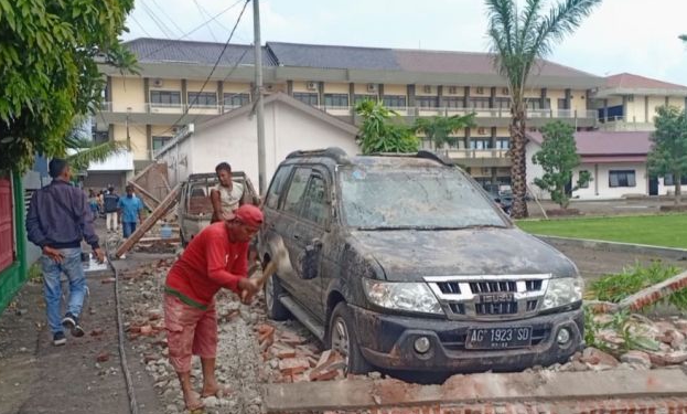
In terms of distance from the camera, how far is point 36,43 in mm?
6157

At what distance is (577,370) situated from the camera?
5.35 meters

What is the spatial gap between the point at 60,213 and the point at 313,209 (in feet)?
8.08

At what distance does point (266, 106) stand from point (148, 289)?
21.1m

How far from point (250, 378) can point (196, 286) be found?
1242 millimetres

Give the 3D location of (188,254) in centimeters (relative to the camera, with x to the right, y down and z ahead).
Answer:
(-105, 32, 484)

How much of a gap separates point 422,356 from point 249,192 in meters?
10.3

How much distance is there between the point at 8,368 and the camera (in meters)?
6.39

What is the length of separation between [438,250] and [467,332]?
28.7 inches

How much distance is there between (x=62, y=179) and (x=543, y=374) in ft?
16.0

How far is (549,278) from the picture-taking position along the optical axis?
5080 millimetres

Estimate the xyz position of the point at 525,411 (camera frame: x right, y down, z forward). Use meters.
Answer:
(1.21, 1.36, 4.76)

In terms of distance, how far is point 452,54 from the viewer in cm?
6038

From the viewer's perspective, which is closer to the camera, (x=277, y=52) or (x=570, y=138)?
(x=570, y=138)

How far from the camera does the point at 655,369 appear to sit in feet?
18.3

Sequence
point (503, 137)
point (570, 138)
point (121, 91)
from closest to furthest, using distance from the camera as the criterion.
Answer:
1. point (570, 138)
2. point (121, 91)
3. point (503, 137)

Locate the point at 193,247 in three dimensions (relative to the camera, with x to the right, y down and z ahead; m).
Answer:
(-1.01, 0.27, 4.84)

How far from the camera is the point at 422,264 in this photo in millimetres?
4970

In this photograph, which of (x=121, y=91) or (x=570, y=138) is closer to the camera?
(x=570, y=138)

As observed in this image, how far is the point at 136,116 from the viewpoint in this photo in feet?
154

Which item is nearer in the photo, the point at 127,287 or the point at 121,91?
the point at 127,287

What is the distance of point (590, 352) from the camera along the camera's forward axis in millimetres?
5830

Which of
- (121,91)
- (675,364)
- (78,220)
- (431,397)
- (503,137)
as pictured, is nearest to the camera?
(431,397)
